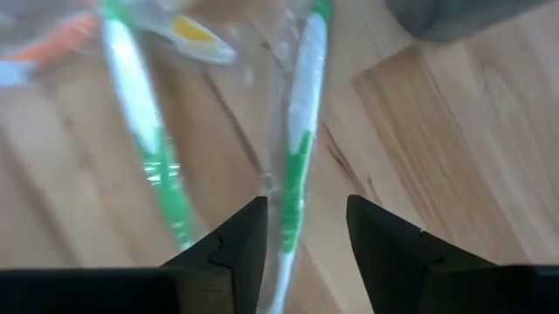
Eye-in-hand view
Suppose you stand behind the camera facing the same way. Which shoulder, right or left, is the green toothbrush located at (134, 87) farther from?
Right.
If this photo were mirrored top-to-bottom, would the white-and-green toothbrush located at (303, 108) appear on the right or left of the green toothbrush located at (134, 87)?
Right.
